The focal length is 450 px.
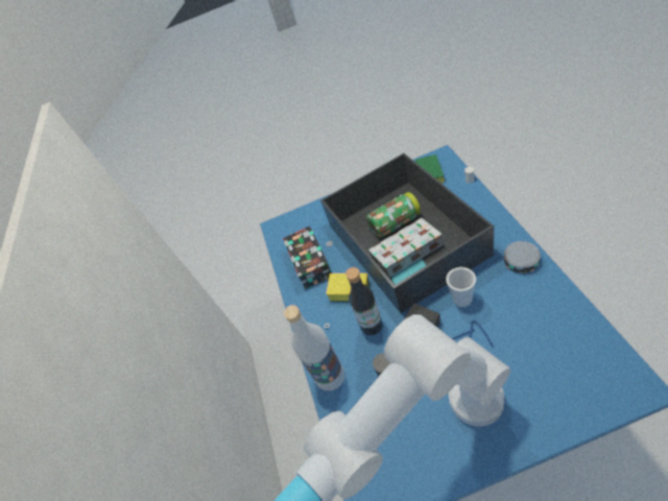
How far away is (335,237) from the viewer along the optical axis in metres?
1.386

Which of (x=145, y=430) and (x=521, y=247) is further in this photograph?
(x=521, y=247)

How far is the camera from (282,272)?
134.9cm

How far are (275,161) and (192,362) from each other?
1.783 metres

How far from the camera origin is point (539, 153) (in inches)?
90.10

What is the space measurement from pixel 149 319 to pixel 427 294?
703mm

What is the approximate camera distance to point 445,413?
97.6cm

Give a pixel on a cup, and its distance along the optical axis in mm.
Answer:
(461, 282), 1127 mm

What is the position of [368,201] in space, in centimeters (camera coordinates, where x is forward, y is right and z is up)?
(142.5, 11.1, 15.4)

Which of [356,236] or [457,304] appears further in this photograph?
[356,236]

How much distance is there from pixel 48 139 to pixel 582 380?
4.168ft

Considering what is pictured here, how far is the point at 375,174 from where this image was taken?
136.6 cm

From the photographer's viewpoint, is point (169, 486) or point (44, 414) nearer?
point (44, 414)

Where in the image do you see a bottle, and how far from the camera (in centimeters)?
[314,351], 93.5 centimeters

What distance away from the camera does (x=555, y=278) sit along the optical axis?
1.114 m

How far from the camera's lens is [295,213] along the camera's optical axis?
1500mm

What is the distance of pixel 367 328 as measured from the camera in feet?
3.653

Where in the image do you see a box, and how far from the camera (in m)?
[307,257], 1.275 m

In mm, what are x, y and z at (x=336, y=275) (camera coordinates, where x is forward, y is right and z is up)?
(1241, 7, -68)

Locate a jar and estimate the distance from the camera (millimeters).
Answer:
(394, 214), 1287 millimeters

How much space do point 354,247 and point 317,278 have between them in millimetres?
136
